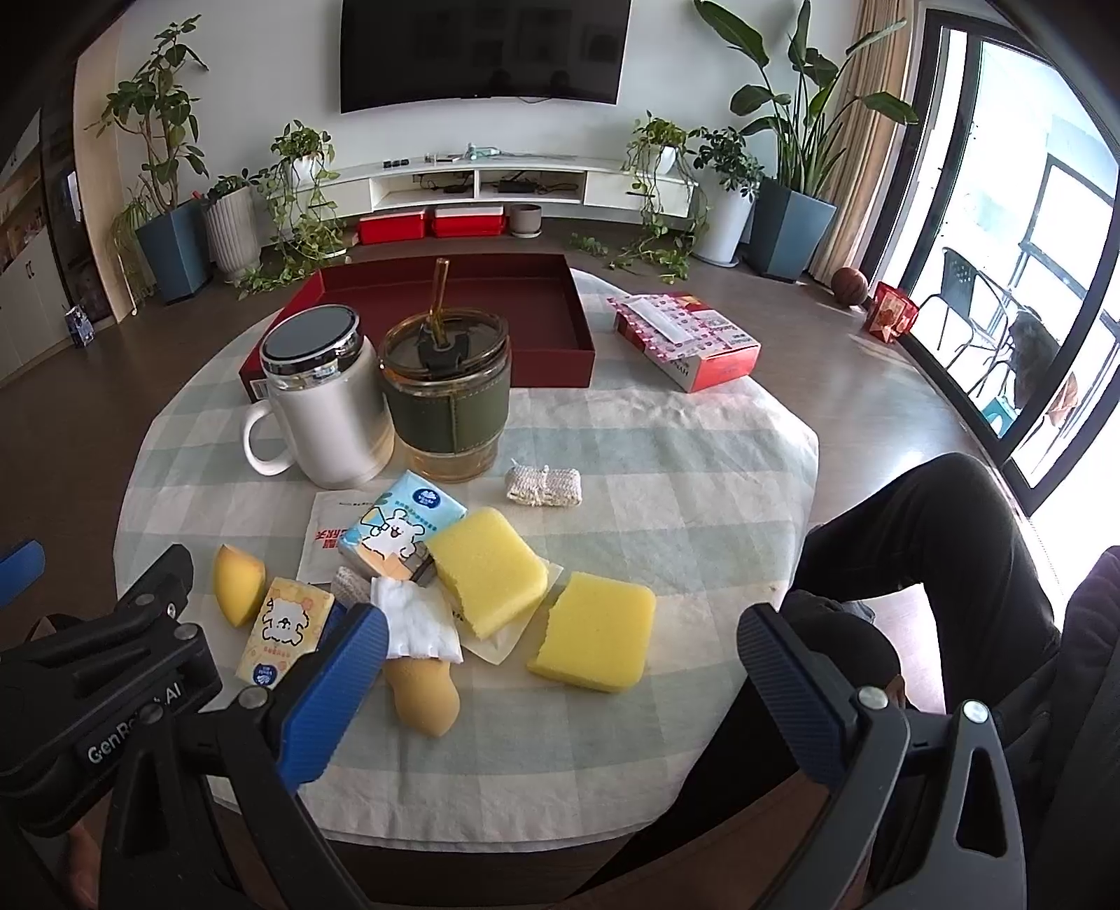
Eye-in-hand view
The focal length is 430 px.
### Taking the white mug located at (336, 425) as the reference point, is the red tray located at (530, 289) to the right or to the left in the picture?
A) right B) left
A) right

### select one, left or right: which side of the red box located at (398, 225) is the yellow sponge located at (600, 624) on in the picture?
A) right B) left
A) right

### Is the yellow sponge located at (600, 624) narrow enough to fit between fingers that open to 3.4cm?
A) No B) Yes
A) No

### Look at the yellow sponge located at (600, 624). Is the red tray located at (530, 289) closer to the camera than that, or farther?
A) closer B) farther
B) farther

### In terms of distance from the camera, is the red tray located at (530, 289) closer or farther than the red box located at (398, 225)?
A) farther B) closer
B) closer

